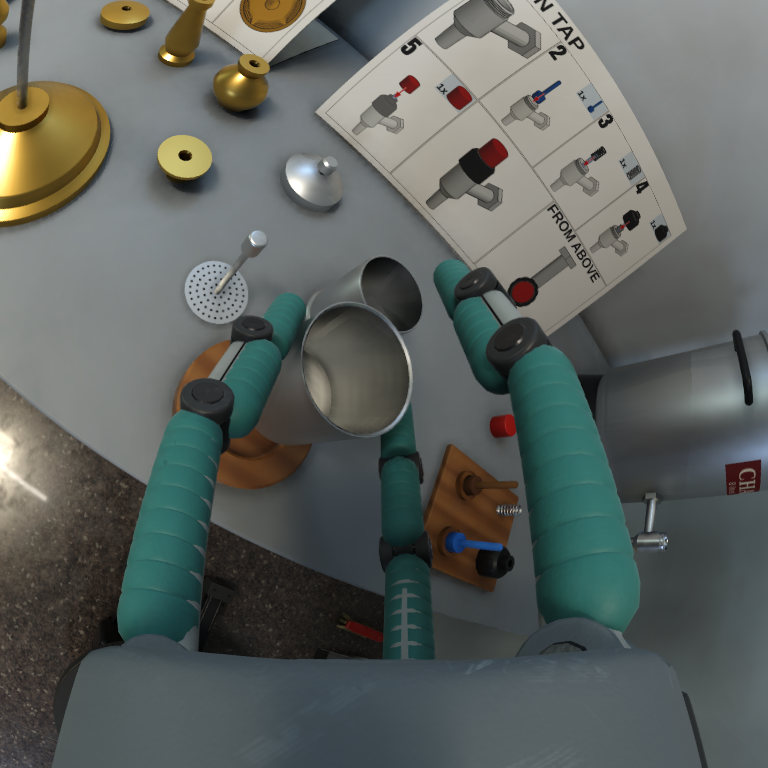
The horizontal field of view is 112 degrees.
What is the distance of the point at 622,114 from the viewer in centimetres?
32.9

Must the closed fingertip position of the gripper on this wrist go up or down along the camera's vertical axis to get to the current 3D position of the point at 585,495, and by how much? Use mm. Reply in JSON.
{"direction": "down", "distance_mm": 33}

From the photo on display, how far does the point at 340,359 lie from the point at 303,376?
7.3cm

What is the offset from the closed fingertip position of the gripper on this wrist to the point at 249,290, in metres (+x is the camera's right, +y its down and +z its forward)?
(-0.099, -0.054, 0.111)

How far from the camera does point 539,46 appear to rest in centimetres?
29.1

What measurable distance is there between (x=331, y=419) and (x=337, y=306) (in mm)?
81

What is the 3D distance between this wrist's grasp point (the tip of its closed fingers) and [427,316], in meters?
0.24

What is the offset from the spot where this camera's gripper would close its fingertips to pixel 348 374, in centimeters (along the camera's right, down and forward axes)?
(-1.7, 1.1, 5.0)

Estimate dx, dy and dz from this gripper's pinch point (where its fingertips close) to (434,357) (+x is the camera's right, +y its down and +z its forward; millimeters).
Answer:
(54, -11, 230)

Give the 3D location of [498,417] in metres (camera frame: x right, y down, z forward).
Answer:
(0.131, 0.038, 0.435)

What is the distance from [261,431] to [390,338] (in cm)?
8.2

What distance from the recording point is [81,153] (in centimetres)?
18.0

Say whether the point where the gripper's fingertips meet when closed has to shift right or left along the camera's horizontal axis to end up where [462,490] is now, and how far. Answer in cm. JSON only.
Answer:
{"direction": "right", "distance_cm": 7.9}

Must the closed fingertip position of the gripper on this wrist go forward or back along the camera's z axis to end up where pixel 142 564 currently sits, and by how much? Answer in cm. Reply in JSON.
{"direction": "back", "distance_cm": 11.1}

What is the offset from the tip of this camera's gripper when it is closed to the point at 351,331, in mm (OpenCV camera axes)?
(-14, -10, 26)

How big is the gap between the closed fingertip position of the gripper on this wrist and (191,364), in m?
0.13

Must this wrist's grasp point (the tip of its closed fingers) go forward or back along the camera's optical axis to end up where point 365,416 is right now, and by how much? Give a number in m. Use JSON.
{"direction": "forward", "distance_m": 0.028}

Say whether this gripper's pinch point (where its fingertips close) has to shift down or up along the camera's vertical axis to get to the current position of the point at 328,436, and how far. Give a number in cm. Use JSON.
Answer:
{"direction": "down", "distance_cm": 3.8}

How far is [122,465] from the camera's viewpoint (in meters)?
0.20

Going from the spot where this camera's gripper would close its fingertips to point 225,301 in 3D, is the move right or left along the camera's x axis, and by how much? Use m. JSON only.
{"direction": "left", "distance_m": 0.111}
